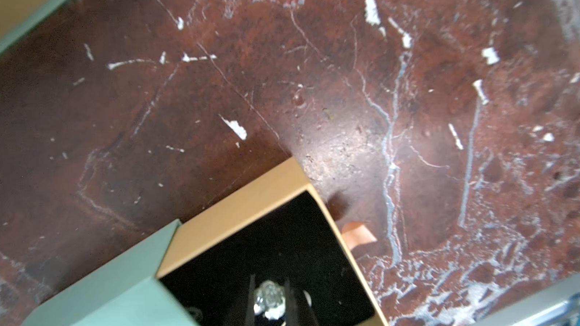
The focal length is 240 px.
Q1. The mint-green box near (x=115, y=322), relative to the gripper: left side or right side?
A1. Left, judging by the image.

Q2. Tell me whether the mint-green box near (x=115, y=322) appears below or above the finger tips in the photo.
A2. The mint-green box near (x=115, y=322) appears below the finger tips in the photo.

